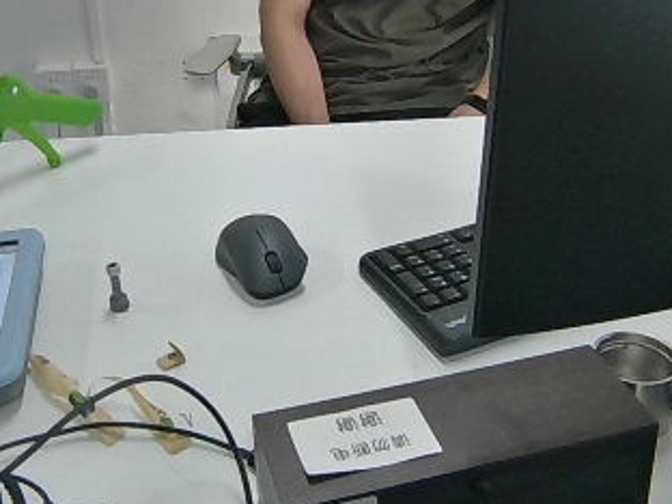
The camera sees the spot at (16, 197) at a depth of 1.00 m.
In camera coordinates, the spot at (513, 80) has a depth of 0.47 m.
Judging by eye, the spot at (380, 24) is 1.55 m from the camera.
From the camera's viewpoint, the closer of the spot at (511, 431) and the spot at (85, 169) is the spot at (511, 431).
